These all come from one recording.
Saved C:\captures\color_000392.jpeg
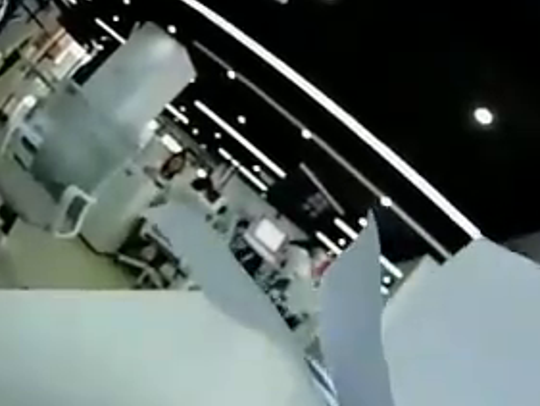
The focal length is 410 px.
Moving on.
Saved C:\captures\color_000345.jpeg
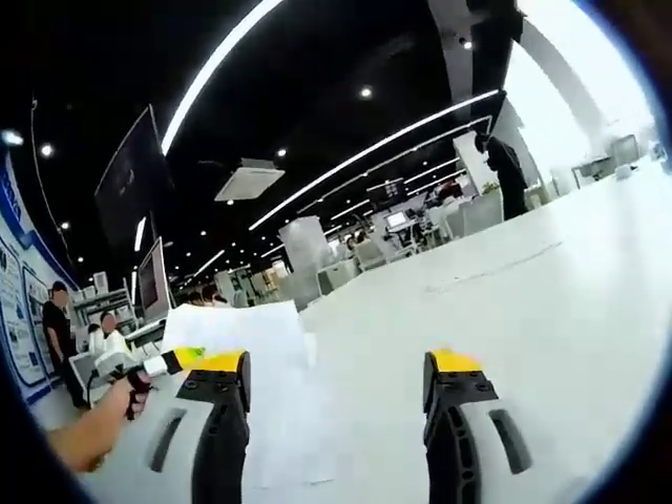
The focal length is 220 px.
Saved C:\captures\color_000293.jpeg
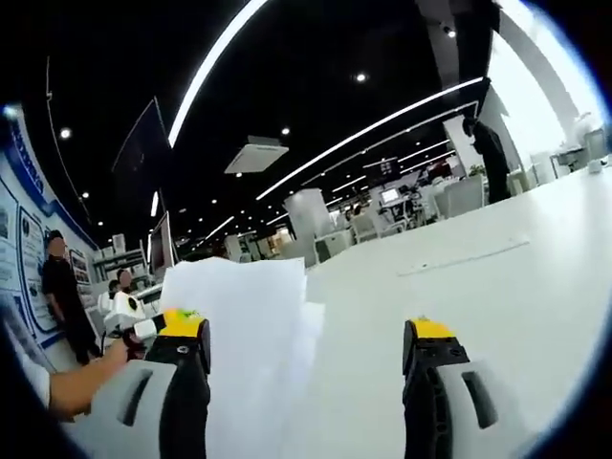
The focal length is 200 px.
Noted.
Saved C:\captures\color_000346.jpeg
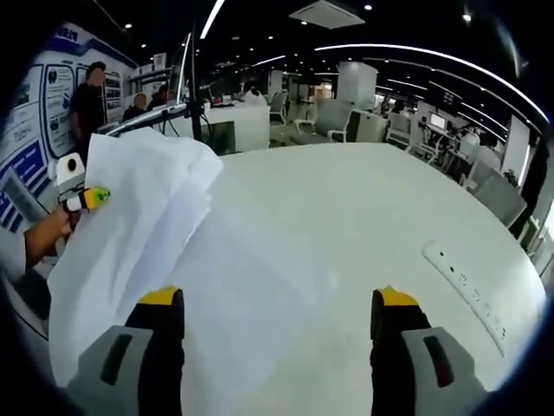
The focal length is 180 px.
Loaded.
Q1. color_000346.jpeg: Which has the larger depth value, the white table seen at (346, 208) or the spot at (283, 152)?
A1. the spot at (283, 152)

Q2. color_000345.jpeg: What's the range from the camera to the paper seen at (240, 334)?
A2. 0.30 metres

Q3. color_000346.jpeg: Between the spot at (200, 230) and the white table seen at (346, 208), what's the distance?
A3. 0.23 metres

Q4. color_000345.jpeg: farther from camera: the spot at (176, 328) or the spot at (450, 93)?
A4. the spot at (450, 93)

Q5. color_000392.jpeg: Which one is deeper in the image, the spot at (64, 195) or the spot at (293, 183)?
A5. the spot at (293, 183)

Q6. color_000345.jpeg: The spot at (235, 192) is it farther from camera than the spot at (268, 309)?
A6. yes

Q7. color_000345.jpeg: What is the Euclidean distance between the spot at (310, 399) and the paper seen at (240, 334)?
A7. 0.16 metres

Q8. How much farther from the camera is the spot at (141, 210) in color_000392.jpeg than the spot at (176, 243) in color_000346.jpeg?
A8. 3.05 metres

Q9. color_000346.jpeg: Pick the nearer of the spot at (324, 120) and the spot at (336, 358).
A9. the spot at (336, 358)

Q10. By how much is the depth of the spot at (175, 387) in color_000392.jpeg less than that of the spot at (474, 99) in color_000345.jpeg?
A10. 2.39 metres

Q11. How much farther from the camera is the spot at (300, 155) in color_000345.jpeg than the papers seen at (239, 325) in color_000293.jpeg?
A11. 3.49 metres

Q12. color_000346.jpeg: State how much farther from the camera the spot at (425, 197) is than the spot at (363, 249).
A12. 0.13 metres

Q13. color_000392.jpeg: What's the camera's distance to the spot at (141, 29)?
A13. 6.24 metres

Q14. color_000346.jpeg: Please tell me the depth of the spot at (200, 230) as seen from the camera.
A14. 0.23 metres

